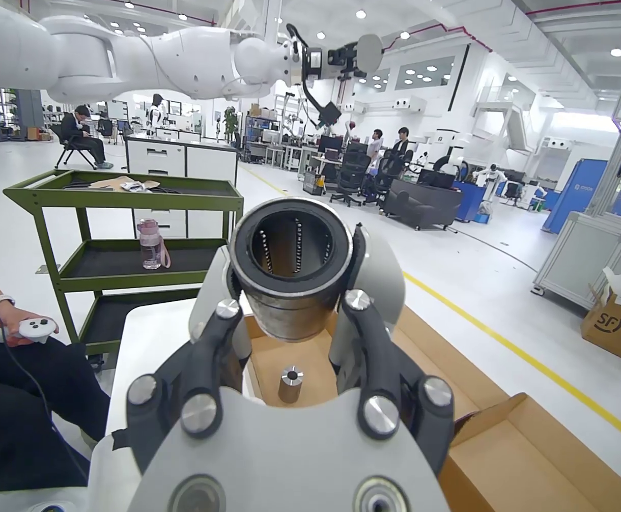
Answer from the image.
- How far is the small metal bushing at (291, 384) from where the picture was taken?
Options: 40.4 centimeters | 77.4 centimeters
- 40.4 centimeters
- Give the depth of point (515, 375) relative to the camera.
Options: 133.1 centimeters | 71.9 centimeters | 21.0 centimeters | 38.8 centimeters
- 133.1 centimeters
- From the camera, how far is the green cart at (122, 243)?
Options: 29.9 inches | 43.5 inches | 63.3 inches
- 43.5 inches
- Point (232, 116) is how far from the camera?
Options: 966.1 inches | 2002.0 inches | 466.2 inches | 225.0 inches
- 225.0 inches
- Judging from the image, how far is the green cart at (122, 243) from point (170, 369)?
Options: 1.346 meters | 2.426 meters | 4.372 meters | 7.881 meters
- 1.346 meters
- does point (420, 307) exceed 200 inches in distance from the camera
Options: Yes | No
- No
